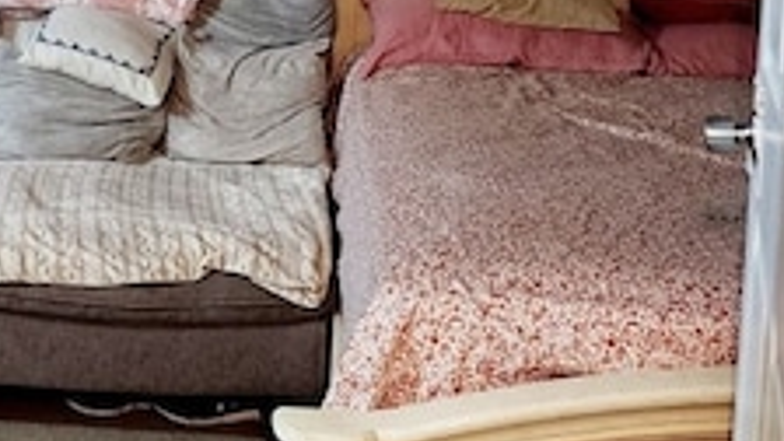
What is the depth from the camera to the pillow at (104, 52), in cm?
448.4
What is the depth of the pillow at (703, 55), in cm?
454.3
